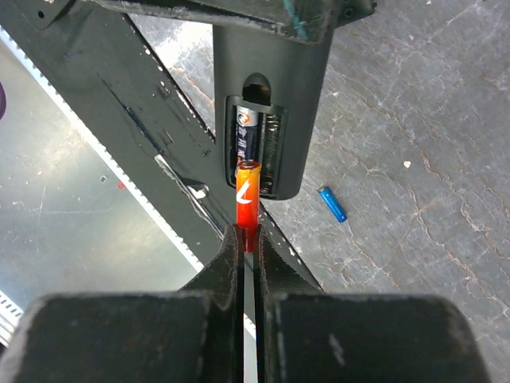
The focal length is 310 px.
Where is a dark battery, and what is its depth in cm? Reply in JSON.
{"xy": [247, 117], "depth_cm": 13.2}
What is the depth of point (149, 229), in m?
0.39
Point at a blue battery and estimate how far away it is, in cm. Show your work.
Location: (324, 191)
Edge pixels: (322, 186), (344, 221)
Span in pixels = sqrt((344 - 322)^2 + (221 - 186)^2) = 41 px
Real span ≈ 4.5 cm
Depth = focal length * real span / span in pixels = 310 * 4.5 / 41 = 34.0 cm
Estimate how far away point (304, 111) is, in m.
0.13
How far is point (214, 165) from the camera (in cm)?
33.9
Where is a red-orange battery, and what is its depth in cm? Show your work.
Location: (249, 171)
Edge pixels: (245, 251), (249, 160)
Span in pixels = sqrt((249 - 245)^2 + (251 - 160)^2) = 91 px
Real span ≈ 4.0 cm
Depth = focal length * real span / span in pixels = 310 * 4.0 / 91 = 13.6 cm
